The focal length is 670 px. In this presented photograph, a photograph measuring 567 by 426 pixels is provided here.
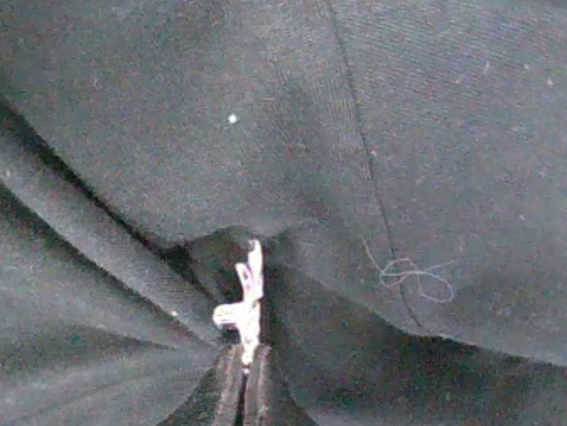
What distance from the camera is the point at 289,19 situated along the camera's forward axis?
4.37 inches

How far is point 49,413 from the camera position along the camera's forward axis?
0.17 m

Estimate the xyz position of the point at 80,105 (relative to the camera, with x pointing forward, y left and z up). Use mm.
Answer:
(127, 38, 20)

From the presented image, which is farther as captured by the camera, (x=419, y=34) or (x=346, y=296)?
(x=346, y=296)

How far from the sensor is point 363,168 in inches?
4.78

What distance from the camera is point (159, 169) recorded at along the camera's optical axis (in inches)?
5.01

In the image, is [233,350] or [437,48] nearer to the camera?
[437,48]

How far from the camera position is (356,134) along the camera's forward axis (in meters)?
0.12

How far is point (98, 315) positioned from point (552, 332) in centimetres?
9.8

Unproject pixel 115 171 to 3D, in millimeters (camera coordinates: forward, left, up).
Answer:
(130, 33, 8)

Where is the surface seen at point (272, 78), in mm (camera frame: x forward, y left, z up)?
(115, 2, 22)

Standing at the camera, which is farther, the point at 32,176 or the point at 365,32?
the point at 32,176

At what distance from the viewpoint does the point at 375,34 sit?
0.363ft

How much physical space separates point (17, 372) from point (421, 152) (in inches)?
4.31

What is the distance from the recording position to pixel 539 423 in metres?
0.15

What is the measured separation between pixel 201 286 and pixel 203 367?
2.1cm

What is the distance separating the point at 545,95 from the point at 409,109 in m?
0.02

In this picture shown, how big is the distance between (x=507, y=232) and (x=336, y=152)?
0.119 feet

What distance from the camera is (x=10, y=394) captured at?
0.520ft

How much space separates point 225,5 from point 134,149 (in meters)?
0.03

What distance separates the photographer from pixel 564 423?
0.504 ft
